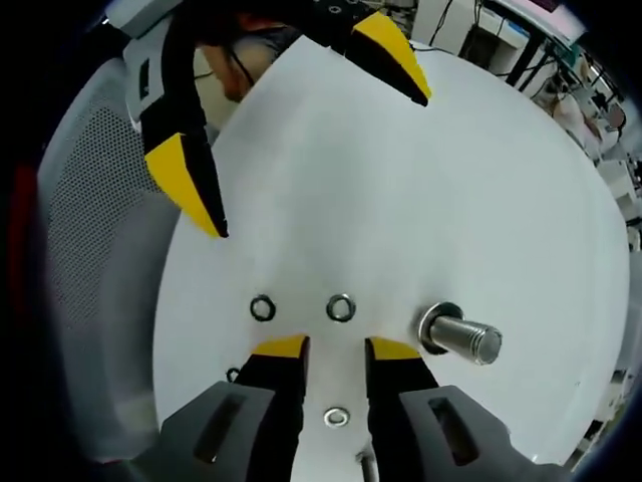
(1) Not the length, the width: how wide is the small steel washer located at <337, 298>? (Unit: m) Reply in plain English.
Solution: Around 0.019 m across.
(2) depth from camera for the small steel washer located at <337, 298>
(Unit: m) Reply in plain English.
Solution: 0.139 m or so.
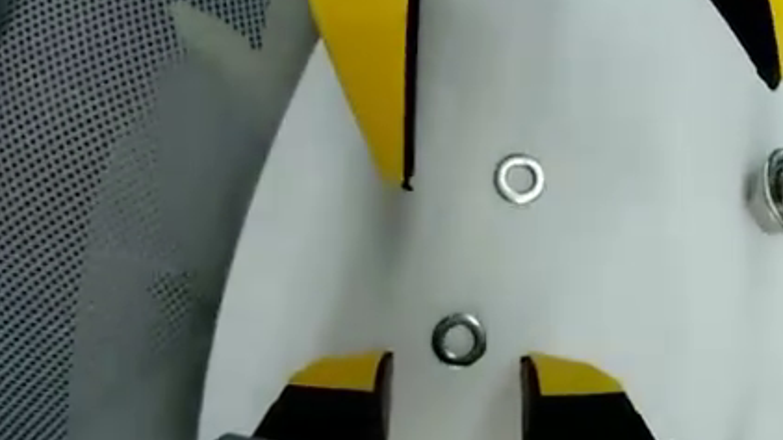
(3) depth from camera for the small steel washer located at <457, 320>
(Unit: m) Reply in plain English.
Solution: 0.132 m or so.
